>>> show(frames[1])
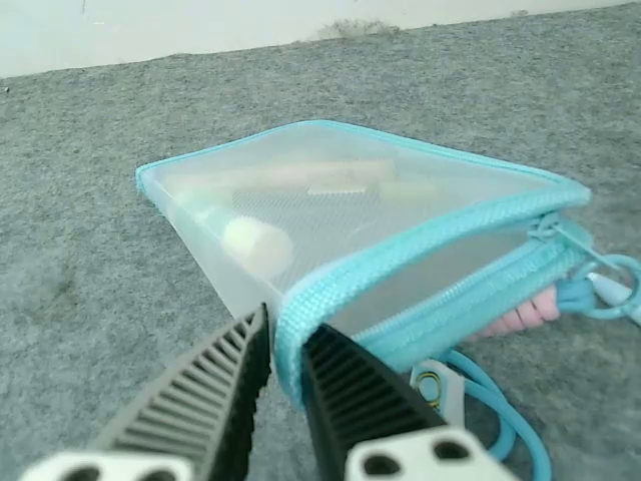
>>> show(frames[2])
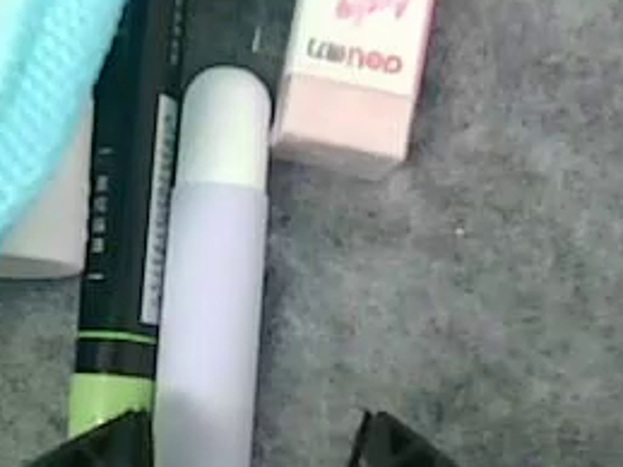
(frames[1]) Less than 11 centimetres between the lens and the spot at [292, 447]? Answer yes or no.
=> no
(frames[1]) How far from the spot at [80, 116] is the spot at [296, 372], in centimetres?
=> Best guess: 29.2 centimetres.
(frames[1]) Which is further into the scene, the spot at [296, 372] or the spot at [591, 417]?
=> The more distant is the spot at [591, 417].
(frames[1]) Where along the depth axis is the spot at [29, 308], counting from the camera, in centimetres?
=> The spot at [29, 308] sits about 21.7 centimetres away.
